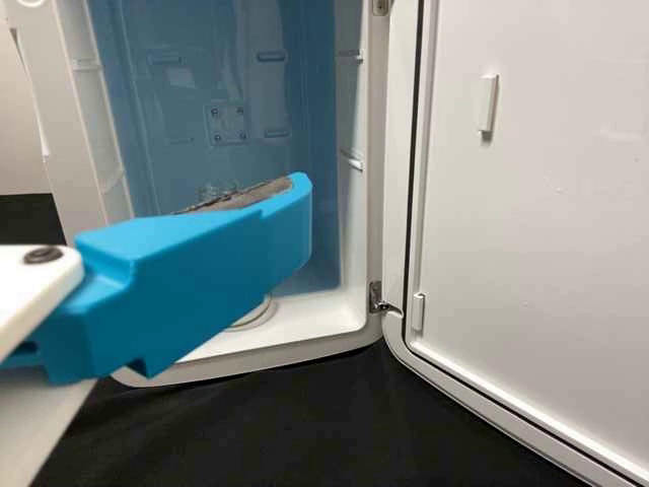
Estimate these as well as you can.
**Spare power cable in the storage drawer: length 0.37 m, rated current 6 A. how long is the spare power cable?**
The spare power cable is 0.37 m long.

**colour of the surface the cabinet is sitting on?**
black

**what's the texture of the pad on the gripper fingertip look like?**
rough, worn grey

**Which is closest to the camera between pixel 298,381 and pixel 25,179? Return JSON.**
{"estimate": "pixel 298,381"}

**depth from camera for the open door at pixel 537,203
Answer in metres. A rough figure will do. Return JSON.**
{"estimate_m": 0.28}

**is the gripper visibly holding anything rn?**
No, nothing can be seen held in the gripper.

